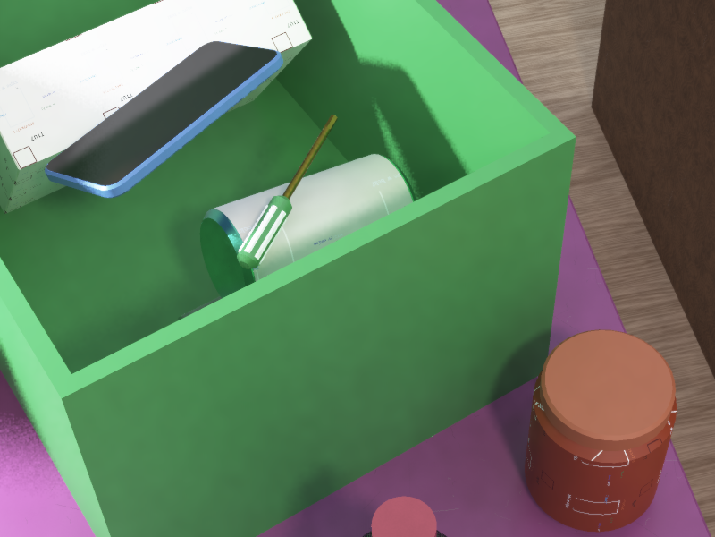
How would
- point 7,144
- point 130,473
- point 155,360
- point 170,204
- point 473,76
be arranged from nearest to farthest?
point 155,360 → point 130,473 → point 473,76 → point 7,144 → point 170,204

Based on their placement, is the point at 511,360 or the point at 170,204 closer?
the point at 511,360

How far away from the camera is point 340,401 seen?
79.5 cm

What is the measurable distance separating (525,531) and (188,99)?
0.33 metres

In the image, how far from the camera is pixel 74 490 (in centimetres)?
83.6

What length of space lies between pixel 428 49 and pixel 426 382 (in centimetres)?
19.8

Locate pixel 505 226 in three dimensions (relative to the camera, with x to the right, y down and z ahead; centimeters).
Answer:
(8.1, -2.3, 76.6)

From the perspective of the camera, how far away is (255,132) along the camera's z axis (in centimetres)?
105.5

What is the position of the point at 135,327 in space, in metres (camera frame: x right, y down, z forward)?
(-0.150, 0.040, 0.945)

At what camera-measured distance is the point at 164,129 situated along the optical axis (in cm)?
81.0

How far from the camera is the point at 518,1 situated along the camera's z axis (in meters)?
2.22

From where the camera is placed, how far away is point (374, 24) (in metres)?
0.88

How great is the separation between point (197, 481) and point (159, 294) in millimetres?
224

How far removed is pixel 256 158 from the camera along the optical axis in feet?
3.41

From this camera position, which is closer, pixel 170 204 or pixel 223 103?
pixel 223 103

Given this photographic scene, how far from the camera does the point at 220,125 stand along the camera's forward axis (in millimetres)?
1061

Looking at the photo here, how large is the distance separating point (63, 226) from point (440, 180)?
28.4cm
